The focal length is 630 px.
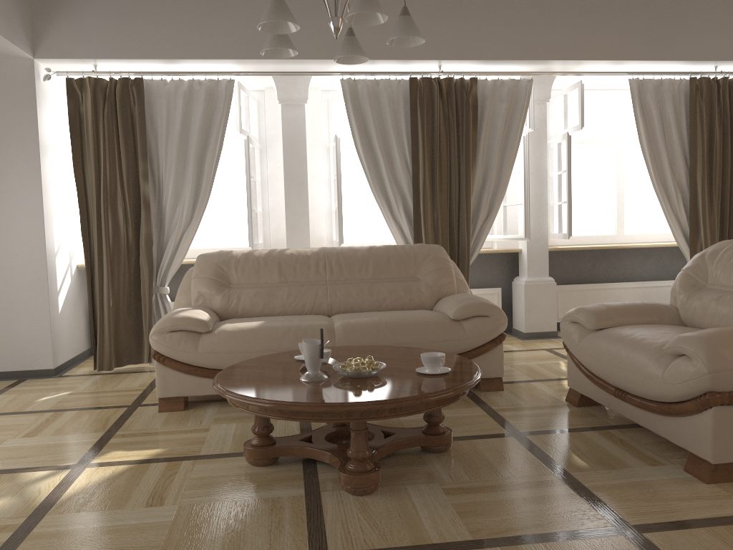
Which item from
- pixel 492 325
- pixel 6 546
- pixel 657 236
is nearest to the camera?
pixel 6 546

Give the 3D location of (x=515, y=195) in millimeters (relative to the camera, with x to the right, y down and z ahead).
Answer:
(1404, -744, 5972)

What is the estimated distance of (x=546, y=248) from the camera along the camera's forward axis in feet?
18.6

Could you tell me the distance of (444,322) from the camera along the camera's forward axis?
12.5ft

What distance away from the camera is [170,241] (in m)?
4.91

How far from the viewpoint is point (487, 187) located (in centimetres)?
518

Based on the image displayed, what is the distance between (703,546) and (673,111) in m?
4.33

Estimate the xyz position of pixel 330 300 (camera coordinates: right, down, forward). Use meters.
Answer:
(-0.24, 0.17, 4.21)

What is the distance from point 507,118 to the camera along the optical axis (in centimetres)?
522

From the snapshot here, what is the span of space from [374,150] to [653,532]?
12.0ft

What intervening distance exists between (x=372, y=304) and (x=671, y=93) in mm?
3228

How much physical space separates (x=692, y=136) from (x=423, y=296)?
288 cm

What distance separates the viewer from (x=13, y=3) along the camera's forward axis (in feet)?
13.8

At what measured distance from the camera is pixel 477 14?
4.91 metres

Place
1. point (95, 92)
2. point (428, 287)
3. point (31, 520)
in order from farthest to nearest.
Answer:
point (95, 92) → point (428, 287) → point (31, 520)

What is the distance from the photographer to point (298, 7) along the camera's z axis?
474cm

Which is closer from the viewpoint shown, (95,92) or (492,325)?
(492,325)

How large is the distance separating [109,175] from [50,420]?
1960 mm

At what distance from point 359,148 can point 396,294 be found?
1401mm

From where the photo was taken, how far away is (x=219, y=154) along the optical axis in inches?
194

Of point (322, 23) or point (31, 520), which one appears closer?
point (31, 520)

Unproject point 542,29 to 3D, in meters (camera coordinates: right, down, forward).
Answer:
(1.38, -1.93, 4.99)
